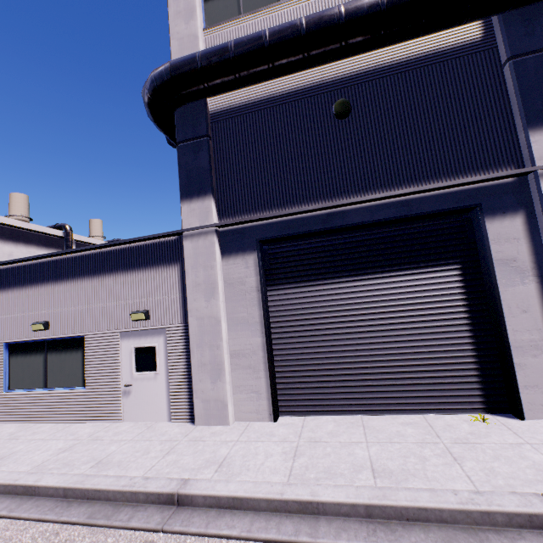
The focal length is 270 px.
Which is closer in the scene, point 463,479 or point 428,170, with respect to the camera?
point 463,479

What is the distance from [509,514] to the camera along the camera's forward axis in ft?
10.7

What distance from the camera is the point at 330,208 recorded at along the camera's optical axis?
21.4 ft

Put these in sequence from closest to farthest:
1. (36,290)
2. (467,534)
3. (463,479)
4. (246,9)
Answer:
(467,534) < (463,479) < (246,9) < (36,290)

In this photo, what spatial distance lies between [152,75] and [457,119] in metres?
7.44

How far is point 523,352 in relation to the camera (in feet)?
17.9

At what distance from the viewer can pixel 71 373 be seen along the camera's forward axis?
8023 mm

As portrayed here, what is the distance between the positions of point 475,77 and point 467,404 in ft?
23.8

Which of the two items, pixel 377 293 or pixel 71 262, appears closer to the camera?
pixel 377 293

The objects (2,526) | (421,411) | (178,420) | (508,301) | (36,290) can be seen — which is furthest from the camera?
(36,290)

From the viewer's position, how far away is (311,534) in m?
3.45

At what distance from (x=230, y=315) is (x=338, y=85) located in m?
6.44

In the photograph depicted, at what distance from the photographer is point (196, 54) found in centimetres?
656

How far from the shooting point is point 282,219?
686 centimetres

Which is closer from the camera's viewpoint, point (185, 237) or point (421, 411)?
point (421, 411)

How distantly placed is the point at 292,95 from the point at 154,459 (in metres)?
8.93

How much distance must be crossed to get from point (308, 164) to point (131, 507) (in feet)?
24.9

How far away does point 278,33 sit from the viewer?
607 cm

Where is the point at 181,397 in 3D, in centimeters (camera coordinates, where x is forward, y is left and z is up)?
(704, 234, -326)

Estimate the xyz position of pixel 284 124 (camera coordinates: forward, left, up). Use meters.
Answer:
(7.09, -0.34, 3.84)

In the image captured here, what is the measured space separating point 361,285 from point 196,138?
19.2ft

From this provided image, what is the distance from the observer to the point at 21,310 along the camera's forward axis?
28.0 ft

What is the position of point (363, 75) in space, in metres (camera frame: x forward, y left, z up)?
(6.73, -2.28, 4.87)
